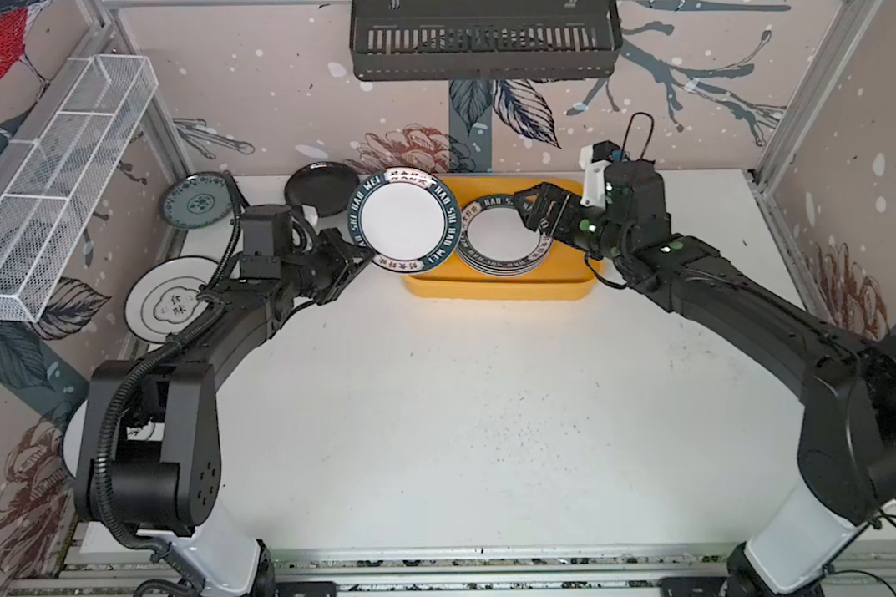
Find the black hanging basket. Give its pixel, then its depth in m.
(432, 40), 1.067 m
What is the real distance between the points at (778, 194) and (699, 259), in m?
0.753
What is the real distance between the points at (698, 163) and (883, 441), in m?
0.855
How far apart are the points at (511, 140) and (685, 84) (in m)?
0.337
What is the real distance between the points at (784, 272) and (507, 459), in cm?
61.5
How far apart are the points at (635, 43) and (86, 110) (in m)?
0.881
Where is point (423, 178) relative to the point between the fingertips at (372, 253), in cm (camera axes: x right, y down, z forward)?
7.6, -11.9, 5.8
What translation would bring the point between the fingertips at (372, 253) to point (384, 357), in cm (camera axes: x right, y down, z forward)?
1.3, 17.0, 5.7
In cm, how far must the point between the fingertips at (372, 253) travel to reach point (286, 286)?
21.4
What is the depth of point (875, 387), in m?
0.514
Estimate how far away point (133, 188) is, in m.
1.114
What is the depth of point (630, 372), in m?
0.956
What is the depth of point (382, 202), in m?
0.961
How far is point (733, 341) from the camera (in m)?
0.579
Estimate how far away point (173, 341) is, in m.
0.521
